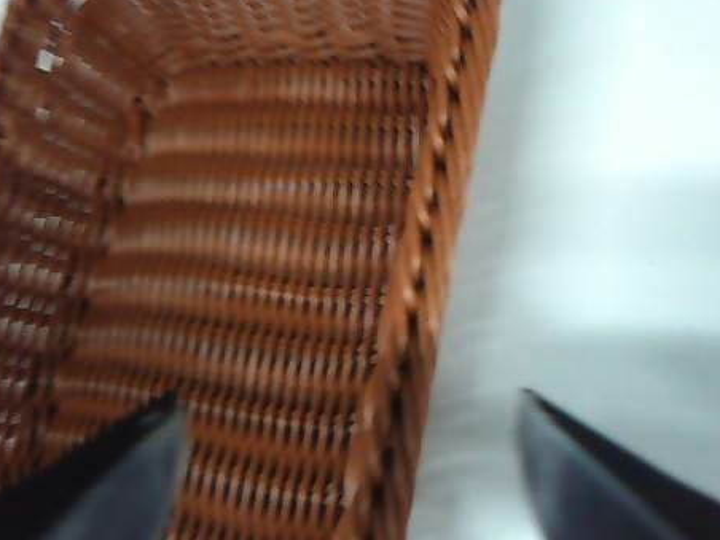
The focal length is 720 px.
Along the camera's depth axis, how much farther is the spot at pixel <145, 126> than the spot at pixel <620, 477>? In cm, please. 20.8 cm
Which one is farther, camera-wise: the spot at pixel <133, 195> or the spot at pixel <590, 191>? the spot at pixel <133, 195>
How far into the scene is the spot at pixel <37, 220>, counting from the camera? In cm, please. 27.9 cm
How far away does the spot at pixel <97, 450> sit from the point where this was shot? In cm, please. 10.2 cm
Please tell me the depth of the spot at pixel <112, 287> as seen from the camera. In cm, please. 28.8 cm
What is the true 3D distance from the spot at pixel <112, 287> to the spot at pixel <133, 195>? In cm, please. 4.0 cm
